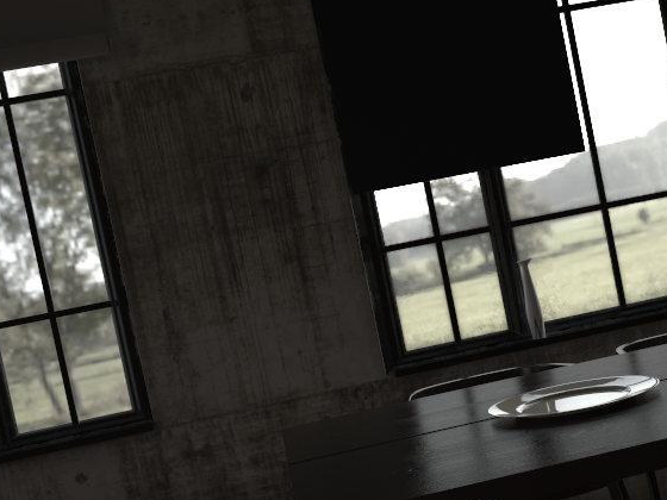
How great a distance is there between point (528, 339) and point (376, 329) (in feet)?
2.53

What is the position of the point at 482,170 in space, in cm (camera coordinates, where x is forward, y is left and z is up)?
(530, -75, 40)

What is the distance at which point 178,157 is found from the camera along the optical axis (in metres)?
5.17

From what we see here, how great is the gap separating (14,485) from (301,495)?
9.31 ft

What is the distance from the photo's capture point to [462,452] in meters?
2.76

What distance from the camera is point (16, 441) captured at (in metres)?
5.16

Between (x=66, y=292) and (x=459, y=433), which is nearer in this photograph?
(x=459, y=433)

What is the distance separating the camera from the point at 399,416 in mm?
3646

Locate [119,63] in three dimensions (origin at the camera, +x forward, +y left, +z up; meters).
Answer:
(5.17, 1.00, 0.88)

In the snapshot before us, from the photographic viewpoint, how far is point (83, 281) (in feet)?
17.1

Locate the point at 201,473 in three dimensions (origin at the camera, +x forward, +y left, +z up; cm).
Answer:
(513, 63, -108)

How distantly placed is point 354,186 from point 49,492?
6.76 ft

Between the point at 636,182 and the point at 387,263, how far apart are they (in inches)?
54.3

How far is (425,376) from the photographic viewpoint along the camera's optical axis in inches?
205

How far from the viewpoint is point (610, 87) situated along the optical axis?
17.8 feet

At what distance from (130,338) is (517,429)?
8.89ft

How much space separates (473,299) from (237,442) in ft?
4.52

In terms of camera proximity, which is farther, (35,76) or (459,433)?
(35,76)

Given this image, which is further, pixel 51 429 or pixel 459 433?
pixel 51 429

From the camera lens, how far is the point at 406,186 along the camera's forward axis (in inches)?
210

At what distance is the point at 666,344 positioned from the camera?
4040mm
